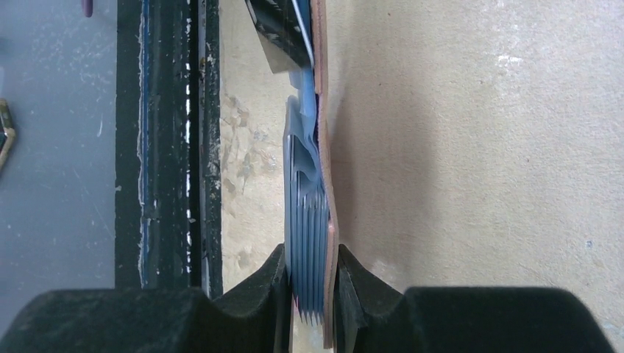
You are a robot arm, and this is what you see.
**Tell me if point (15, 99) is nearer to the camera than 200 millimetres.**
no

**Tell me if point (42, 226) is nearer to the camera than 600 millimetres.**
yes

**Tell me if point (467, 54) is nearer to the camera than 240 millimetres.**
yes

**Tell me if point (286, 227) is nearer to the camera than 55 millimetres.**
no

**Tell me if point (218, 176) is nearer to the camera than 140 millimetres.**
no

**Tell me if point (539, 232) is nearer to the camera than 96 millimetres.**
no

